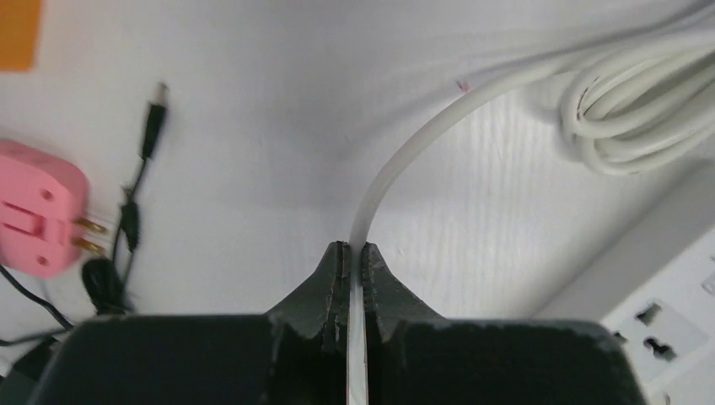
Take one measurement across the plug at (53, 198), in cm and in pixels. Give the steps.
Real span: about 6.6 cm
Edges: (53, 156), (53, 276)
Span in pixels = 276 - 156 = 120 px
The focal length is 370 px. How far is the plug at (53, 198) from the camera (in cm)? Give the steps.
Depth = focal length * real span / span in pixels = 370 * 6.6 / 120 = 20.4 cm
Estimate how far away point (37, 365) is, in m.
0.219
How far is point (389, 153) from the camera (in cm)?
17.1
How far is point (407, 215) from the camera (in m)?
0.179
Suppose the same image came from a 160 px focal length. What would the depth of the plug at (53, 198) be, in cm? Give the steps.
Depth = focal length * real span / span in pixels = 160 * 6.6 / 120 = 8.8 cm
